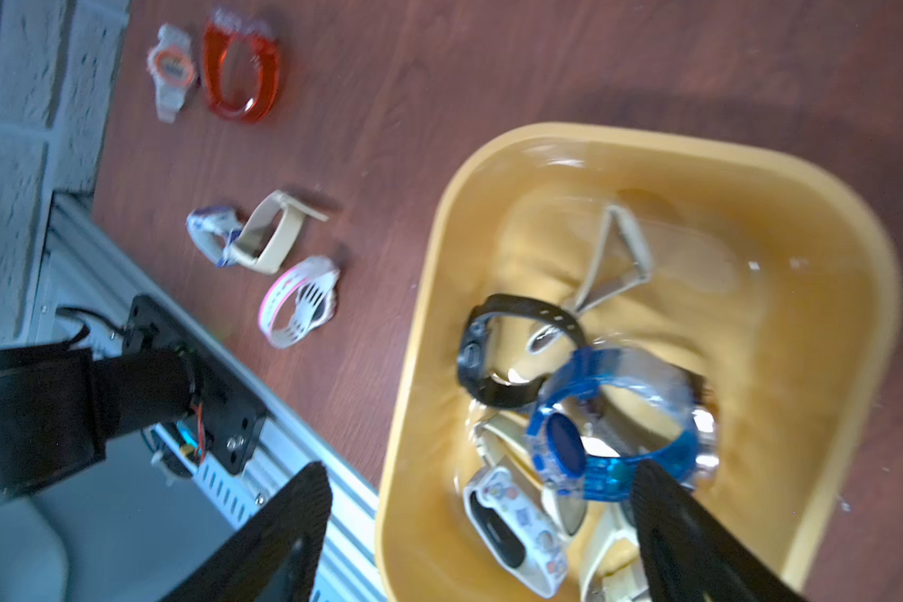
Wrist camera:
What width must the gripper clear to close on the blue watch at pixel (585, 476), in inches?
2.9 inches

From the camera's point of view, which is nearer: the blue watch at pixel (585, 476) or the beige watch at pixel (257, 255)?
the blue watch

